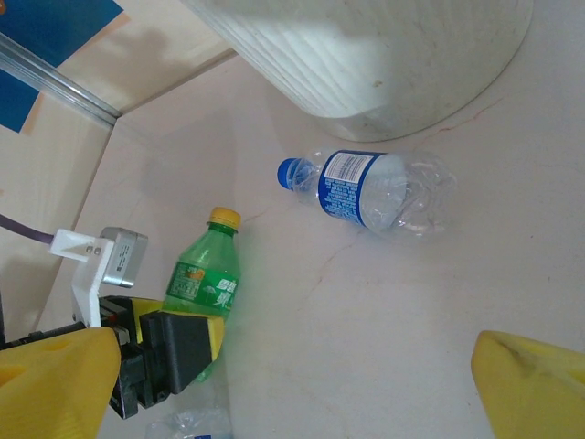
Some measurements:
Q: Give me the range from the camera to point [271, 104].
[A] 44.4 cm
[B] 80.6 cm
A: [A]
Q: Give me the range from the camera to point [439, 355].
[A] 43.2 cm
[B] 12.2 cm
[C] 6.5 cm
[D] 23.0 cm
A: [D]
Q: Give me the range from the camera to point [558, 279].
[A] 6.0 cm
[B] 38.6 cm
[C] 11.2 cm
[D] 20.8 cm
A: [D]
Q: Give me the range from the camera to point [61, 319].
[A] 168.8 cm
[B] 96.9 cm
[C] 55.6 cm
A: [C]
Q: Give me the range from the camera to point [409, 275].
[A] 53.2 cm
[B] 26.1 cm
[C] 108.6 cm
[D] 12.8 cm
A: [B]
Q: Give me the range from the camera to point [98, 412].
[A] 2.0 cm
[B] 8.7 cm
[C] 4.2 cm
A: [B]
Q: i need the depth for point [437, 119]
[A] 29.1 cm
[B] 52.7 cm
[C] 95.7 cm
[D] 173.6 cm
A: [A]
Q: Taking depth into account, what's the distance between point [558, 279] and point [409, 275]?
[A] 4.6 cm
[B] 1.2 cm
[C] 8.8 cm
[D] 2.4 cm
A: [C]
